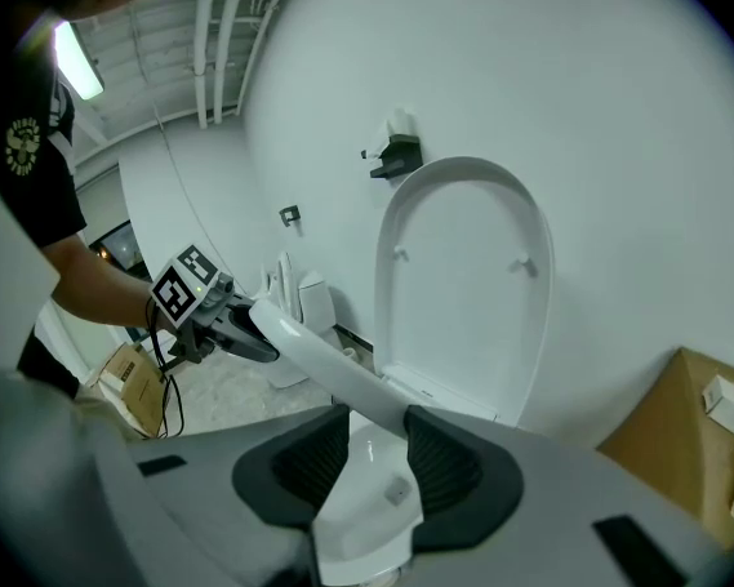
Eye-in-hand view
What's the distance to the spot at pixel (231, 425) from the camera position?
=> 997 mm
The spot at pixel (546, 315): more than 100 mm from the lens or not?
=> yes
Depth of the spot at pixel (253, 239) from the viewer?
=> 2266 mm
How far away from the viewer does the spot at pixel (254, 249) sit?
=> 2296 mm
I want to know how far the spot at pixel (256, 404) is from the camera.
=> 1148 mm
